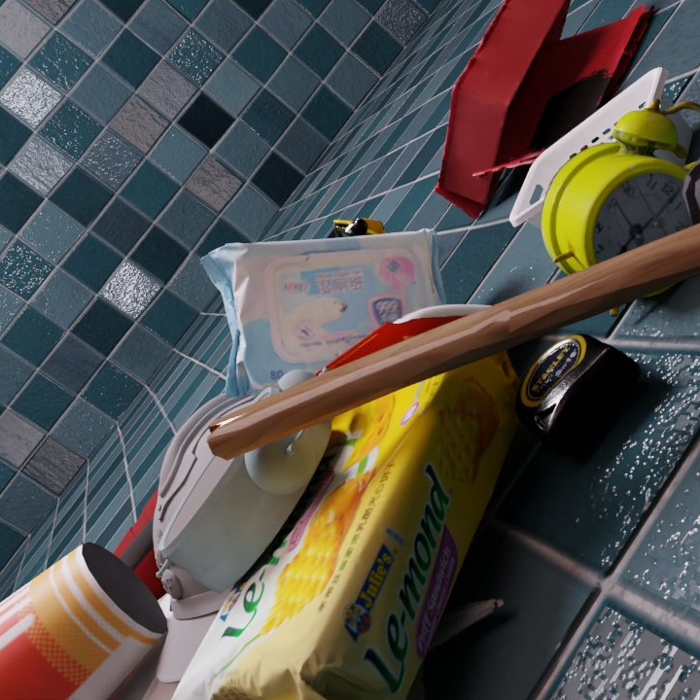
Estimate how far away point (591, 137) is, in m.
0.59
